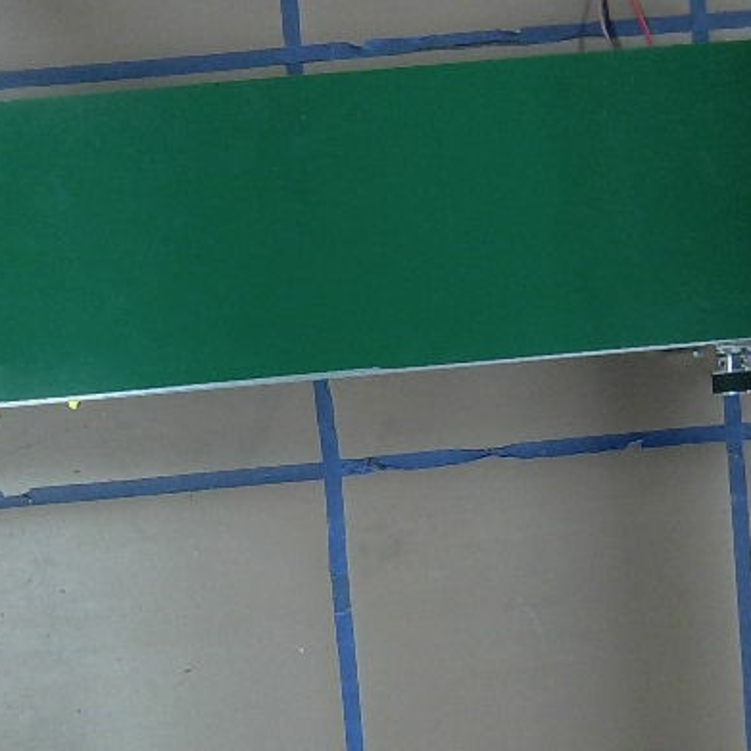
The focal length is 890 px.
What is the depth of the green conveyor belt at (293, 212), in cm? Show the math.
Real span: about 14.7 cm
Edge pixels: (282, 79), (308, 373)
Apparent span = sqrt((308 - 282)^2 + (373 - 79)^2) = 295 px
Depth = focal length * real span / apparent span = 890 * 14.7 / 295 = 44.3 cm
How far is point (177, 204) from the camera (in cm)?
44.1
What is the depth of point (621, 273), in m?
0.447
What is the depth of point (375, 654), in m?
0.526
